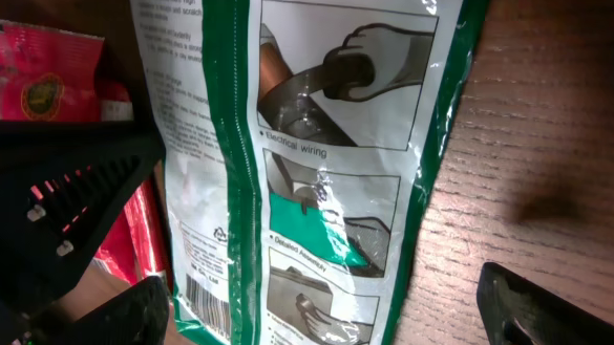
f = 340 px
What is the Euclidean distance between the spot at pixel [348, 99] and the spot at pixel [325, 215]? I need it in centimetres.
They're about 4.6cm apart.
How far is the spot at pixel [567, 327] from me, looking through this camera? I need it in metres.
That's 0.061m.
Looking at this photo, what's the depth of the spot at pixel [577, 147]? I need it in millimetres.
Estimated at 86mm.
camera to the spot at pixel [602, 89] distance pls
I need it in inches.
3.1in.
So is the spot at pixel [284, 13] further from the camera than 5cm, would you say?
Yes.
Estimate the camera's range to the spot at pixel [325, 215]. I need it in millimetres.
131mm from the camera.
